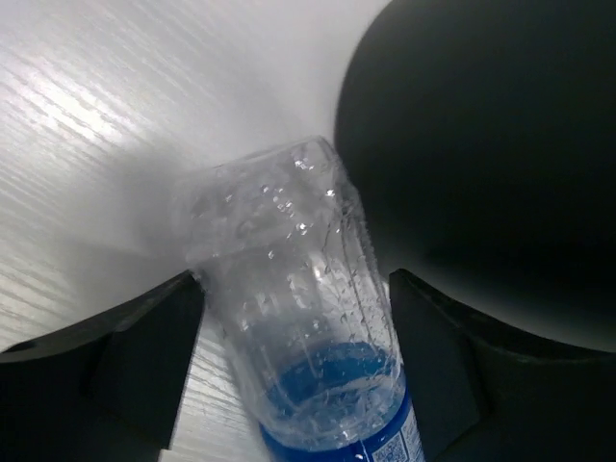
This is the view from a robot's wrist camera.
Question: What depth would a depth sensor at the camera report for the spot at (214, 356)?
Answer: About 6.5 inches from the camera.

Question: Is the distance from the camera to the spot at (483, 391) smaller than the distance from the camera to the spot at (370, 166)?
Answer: yes

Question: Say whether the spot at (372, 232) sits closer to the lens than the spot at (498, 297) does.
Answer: no

